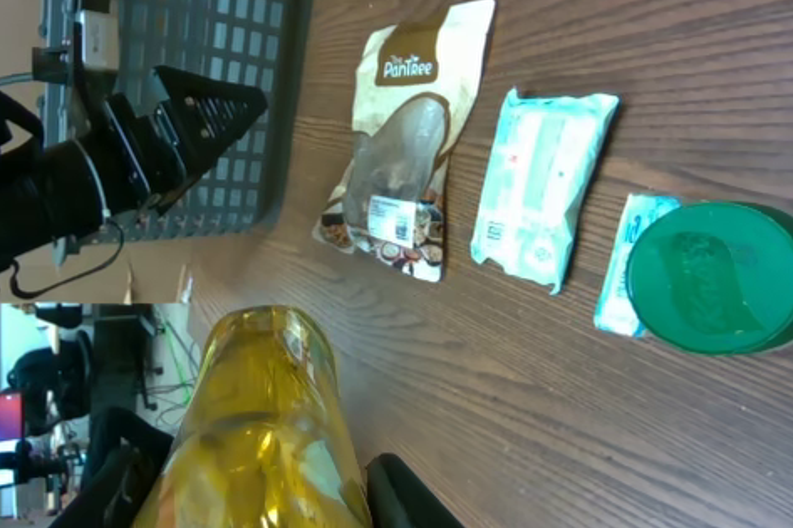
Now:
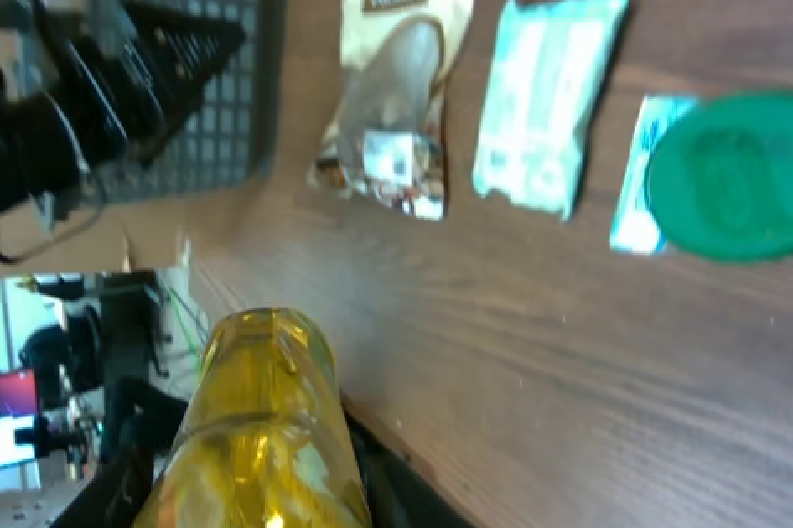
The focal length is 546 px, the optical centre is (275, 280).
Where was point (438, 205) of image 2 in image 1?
[436, 269]
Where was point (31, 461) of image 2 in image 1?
[8, 487]
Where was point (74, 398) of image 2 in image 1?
[59, 424]
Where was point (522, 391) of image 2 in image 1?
[508, 456]
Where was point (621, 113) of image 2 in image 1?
[609, 200]
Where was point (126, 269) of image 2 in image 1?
[127, 302]
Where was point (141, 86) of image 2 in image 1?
[167, 144]
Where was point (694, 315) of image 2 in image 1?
[672, 397]
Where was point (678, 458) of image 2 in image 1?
out of view
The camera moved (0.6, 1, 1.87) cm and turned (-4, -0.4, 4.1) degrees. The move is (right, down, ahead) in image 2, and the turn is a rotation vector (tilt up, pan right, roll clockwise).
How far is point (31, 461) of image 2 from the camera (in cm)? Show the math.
Same point in image 1: (8, 487)
Lens distortion: small
Without the rotation = (8, 487) rotated by (4, 0.4, -4.1) degrees = (33, 462)
Parallax in x = 33 − 31 = 2 px, too small to triangulate
Estimated depth ≈ 260.9 cm
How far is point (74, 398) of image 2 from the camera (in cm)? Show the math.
Same point in image 1: (59, 424)
Lens distortion: small
Without the rotation = (59, 424) rotated by (4, 0.4, -4.1) degrees = (76, 398)
Parallax in x = 76 − 74 = 2 px, too small to triangulate
Estimated depth ≈ 278.5 cm
